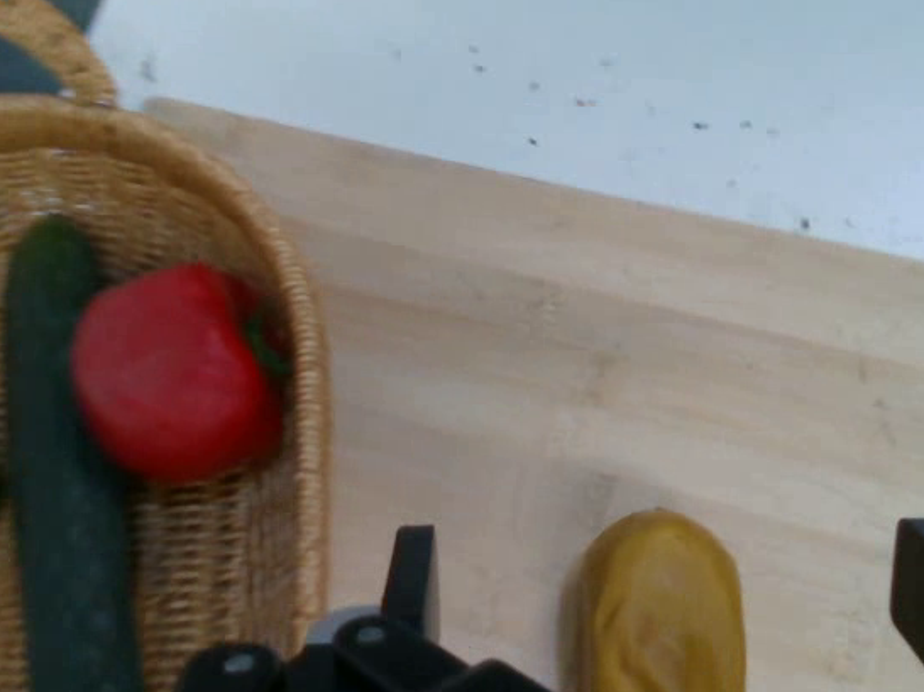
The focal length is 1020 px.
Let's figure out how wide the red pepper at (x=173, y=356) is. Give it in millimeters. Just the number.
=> 64
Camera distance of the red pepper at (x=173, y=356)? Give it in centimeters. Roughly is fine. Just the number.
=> 34
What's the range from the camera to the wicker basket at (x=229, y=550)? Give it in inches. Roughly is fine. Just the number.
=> 15
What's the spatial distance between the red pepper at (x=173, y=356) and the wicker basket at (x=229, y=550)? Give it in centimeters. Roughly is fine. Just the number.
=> 8
